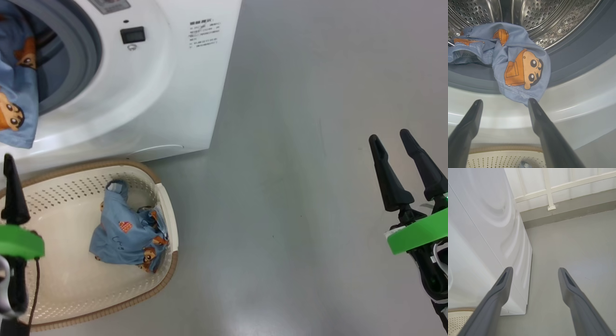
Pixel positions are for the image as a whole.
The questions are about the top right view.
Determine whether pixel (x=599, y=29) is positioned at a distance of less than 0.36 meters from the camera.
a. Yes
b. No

a. Yes

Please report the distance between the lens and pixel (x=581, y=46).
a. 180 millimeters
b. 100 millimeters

a. 180 millimeters

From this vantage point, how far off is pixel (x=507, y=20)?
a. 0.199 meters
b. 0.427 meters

b. 0.427 meters

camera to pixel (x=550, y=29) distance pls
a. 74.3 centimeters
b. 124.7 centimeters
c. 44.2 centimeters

c. 44.2 centimeters

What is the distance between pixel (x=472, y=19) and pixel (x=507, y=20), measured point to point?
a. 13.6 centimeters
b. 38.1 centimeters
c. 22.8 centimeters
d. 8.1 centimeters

a. 13.6 centimeters

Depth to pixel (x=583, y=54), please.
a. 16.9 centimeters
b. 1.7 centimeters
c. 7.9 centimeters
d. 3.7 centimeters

a. 16.9 centimeters

